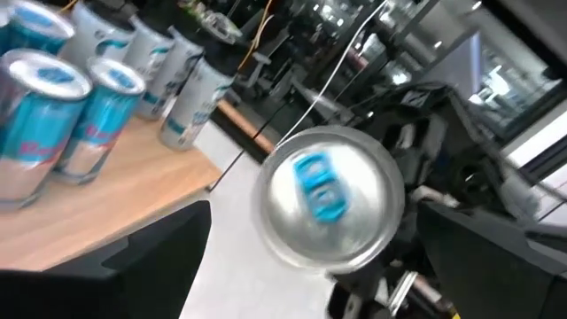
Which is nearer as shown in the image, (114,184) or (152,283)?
(152,283)

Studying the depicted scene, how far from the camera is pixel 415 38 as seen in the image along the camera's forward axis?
316.8cm

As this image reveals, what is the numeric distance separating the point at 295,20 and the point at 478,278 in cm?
379.0

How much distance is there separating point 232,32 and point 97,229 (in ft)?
7.229

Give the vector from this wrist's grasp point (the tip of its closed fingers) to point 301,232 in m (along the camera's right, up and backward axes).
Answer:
(-0.005, -0.005, 0.012)

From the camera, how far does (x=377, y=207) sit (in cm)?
9.6

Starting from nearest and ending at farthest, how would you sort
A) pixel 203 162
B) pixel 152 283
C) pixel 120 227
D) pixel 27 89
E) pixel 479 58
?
pixel 152 283
pixel 27 89
pixel 120 227
pixel 203 162
pixel 479 58

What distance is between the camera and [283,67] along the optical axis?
3.564 m

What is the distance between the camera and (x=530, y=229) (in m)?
0.228

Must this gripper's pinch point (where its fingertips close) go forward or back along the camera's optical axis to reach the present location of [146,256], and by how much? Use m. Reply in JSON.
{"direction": "back", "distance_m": 0.043}

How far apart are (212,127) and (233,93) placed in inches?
109.75

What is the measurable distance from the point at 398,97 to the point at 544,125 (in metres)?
3.319

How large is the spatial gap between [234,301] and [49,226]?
239mm

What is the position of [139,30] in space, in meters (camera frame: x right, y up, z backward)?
(-0.179, 0.161, -0.346)

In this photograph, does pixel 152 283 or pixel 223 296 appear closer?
pixel 152 283

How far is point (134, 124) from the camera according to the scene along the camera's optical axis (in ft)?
1.472

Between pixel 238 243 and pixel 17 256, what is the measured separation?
29.2 centimetres

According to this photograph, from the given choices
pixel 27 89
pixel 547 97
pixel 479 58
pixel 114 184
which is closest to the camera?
pixel 27 89

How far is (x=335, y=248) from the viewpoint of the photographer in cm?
9.7

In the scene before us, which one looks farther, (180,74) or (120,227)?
(180,74)

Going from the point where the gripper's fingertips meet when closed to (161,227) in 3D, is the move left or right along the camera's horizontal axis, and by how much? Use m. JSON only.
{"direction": "left", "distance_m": 0.045}

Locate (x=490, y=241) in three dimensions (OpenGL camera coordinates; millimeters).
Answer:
(52, -20, -73)

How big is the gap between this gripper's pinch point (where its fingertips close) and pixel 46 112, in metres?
0.213

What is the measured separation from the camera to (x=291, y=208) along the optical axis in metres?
0.099

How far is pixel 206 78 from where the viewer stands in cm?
40.7

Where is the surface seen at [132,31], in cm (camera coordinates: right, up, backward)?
(-16.9, 14.4, -31.2)

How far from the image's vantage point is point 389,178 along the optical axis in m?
0.098
